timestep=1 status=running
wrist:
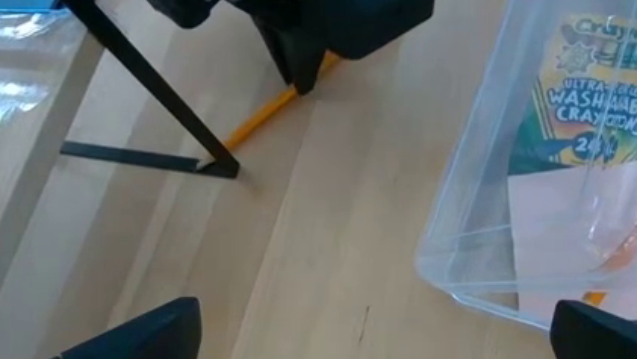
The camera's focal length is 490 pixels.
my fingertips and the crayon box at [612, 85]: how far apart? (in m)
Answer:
0.232 metres
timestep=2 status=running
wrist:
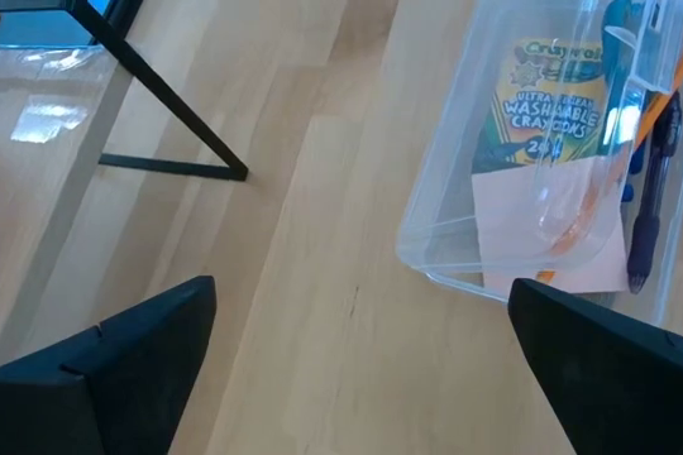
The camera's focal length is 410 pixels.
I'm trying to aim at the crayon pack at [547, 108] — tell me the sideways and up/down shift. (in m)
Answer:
Right: 0.135 metres and up: 0.041 metres
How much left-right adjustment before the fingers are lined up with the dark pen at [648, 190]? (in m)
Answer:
Right: 0.184 metres
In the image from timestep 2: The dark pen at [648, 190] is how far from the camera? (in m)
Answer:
0.242 metres
